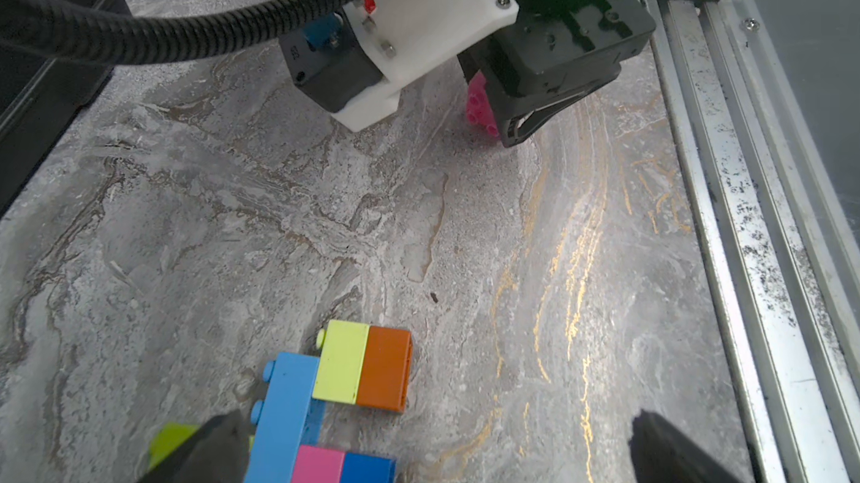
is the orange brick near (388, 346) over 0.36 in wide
Yes
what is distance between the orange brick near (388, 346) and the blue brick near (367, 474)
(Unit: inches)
About 1.8 in apart.
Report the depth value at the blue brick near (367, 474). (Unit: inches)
I'd estimate 6.4 in.
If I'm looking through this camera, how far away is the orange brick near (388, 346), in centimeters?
Approximately 18.3 cm.
